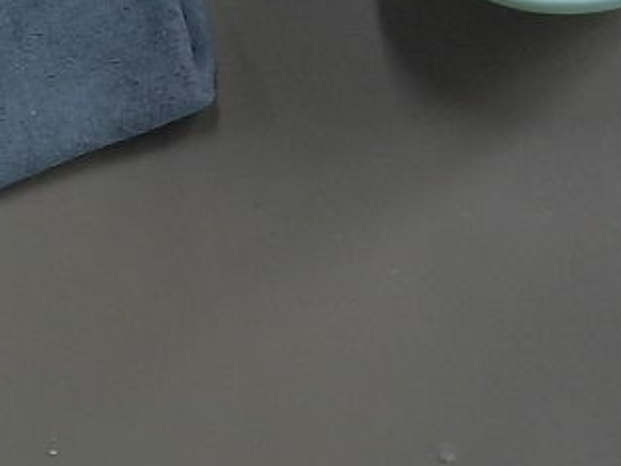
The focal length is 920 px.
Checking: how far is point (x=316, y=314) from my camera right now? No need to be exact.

345 mm

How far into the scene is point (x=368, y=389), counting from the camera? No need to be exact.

337 mm

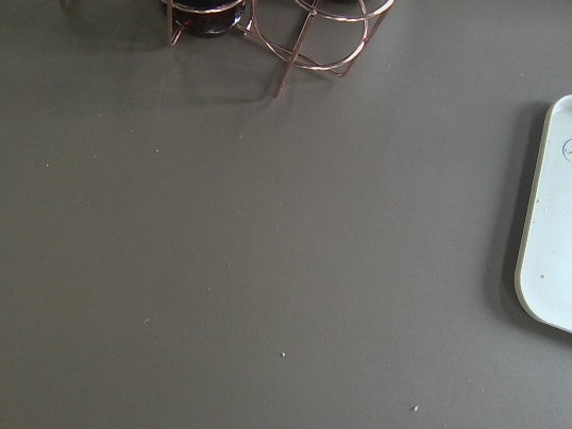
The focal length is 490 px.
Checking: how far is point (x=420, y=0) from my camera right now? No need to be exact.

456 mm

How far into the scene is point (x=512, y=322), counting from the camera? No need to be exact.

406 mm

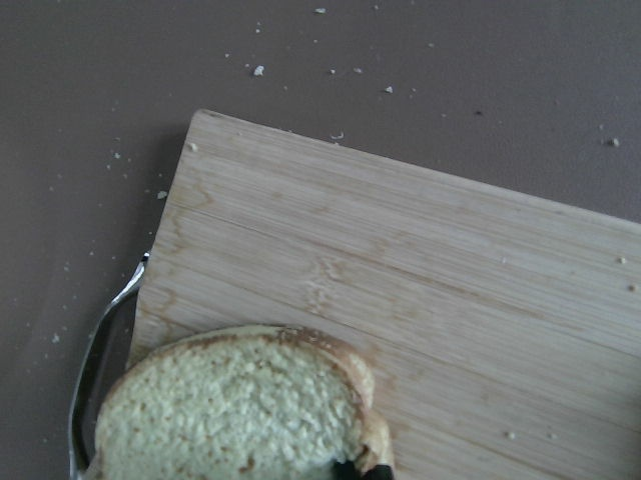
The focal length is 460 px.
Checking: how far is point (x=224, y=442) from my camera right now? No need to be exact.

148 mm

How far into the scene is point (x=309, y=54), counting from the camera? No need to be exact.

200 mm

